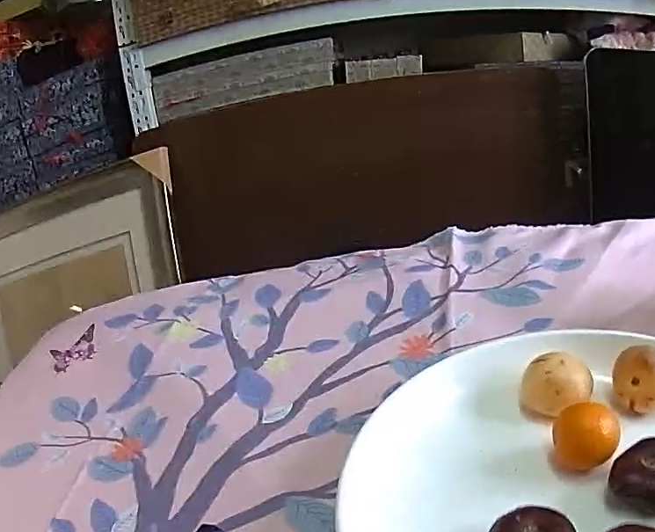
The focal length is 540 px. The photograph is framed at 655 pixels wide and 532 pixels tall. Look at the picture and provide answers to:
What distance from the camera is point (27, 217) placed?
44.96 inches

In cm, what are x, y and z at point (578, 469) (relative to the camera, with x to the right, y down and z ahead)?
(12.8, 10.3, 24.3)

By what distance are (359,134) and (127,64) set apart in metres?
0.54

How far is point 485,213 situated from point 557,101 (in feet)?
0.95

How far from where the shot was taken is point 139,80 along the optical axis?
110.3cm

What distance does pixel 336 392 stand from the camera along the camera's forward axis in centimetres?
37.3

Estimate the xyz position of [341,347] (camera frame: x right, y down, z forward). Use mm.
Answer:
(11, 64, 425)

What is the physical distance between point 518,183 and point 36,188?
1.16 metres

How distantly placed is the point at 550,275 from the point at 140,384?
1.220ft

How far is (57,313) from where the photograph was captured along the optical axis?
1154 mm

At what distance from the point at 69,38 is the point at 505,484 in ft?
5.05

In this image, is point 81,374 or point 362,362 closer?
point 362,362

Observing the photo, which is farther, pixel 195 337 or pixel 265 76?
pixel 265 76

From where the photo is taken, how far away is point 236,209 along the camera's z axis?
114.4 cm

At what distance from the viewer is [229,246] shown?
1.16 metres

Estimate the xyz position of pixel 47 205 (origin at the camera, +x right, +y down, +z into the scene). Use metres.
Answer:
(-0.652, -0.168, 1.135)

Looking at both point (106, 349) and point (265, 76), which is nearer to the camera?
point (106, 349)

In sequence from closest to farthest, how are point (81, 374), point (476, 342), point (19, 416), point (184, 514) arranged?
point (184, 514) → point (476, 342) → point (19, 416) → point (81, 374)

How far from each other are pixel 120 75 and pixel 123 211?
33.5 centimetres

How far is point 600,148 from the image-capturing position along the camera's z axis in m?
0.97

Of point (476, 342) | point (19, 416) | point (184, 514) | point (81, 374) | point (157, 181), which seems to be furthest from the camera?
point (157, 181)

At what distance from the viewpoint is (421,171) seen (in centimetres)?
109.6

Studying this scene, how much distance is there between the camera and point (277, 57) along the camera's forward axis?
1.10 m
